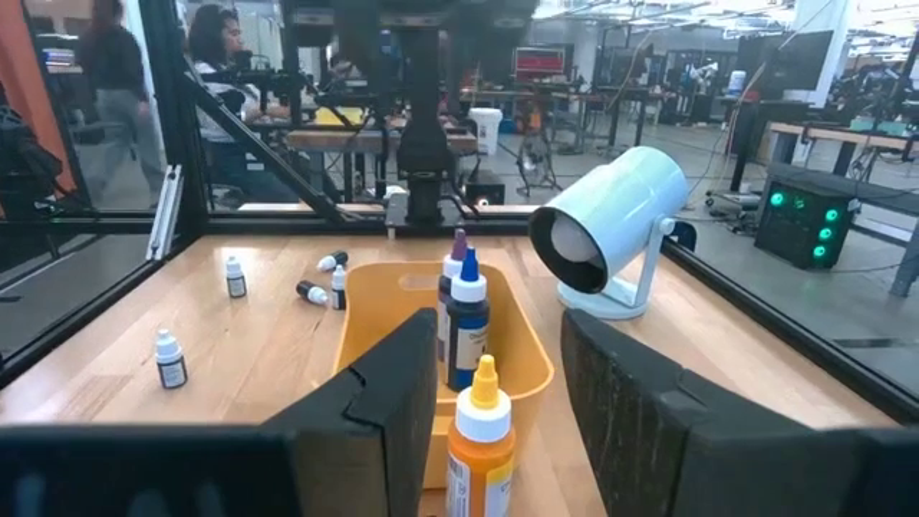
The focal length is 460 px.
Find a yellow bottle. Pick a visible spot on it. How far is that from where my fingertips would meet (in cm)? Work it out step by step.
Where the fingertips would meet: pixel (504, 336), depth ≈ 10.9 cm
Yellow bottle: pixel (480, 435), depth ≈ 22.2 cm
Ahead = object depth - fingertip depth = 22.2 - 10.9 = 11.3 cm
Right of the fingertips ≈ 0.0 cm
Down from the fingertips ≈ 6.7 cm
Distance = √(ahead² + right² + down²) = √(11.3² + 0.0² + 6.7²) = 13.1 cm
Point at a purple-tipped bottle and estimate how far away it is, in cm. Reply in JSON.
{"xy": [454, 259], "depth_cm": 39.8}
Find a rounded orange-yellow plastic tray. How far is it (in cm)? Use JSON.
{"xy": [391, 289], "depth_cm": 44.0}
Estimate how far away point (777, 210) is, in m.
3.393
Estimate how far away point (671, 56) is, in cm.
414.0
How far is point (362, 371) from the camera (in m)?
0.070
